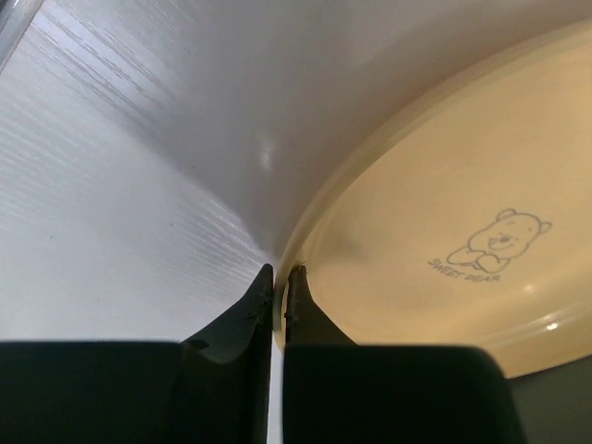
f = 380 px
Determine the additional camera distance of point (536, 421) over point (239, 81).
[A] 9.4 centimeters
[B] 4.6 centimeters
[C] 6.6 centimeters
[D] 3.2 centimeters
[A] 9.4 centimeters
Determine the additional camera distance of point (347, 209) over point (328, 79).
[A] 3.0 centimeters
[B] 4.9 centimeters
[A] 3.0 centimeters
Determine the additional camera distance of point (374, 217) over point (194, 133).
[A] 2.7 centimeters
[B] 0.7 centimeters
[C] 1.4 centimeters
[A] 2.7 centimeters
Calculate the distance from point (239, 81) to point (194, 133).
2.1 centimeters.
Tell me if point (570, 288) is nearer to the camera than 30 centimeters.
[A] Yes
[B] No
[A] Yes
